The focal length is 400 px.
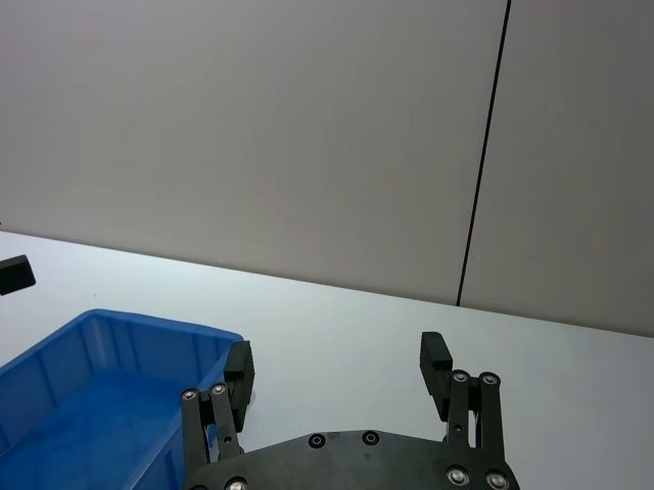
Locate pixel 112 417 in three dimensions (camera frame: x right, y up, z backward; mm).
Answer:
(-198, -161, -373)

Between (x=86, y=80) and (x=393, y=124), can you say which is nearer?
(x=393, y=124)

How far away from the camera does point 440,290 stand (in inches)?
23.02

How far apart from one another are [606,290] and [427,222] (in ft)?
0.790

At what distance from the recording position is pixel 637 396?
418mm

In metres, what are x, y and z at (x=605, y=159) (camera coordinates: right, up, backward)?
(0.322, 0.099, -0.458)

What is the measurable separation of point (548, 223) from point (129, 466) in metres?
0.520

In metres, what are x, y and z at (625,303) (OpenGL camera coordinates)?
(0.384, -0.074, -0.508)

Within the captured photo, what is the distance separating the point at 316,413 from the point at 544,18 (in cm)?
47.9

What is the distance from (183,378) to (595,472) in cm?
38.5

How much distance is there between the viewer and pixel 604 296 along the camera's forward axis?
20.21 inches

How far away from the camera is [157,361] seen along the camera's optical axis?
16.23 inches

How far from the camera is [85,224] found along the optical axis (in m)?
0.737

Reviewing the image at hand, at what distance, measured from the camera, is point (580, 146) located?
46.2 cm

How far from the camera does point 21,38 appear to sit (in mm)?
630

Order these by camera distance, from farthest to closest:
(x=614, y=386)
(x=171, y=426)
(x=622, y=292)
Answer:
1. (x=622, y=292)
2. (x=614, y=386)
3. (x=171, y=426)

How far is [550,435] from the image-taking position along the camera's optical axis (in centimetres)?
37.1

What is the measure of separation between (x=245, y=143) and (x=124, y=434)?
1.312 feet

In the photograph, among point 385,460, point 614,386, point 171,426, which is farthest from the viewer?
point 614,386

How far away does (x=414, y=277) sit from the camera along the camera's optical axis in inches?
23.18

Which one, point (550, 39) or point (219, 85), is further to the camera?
point (219, 85)

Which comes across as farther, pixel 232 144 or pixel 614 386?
pixel 232 144

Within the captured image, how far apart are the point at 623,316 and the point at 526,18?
387mm
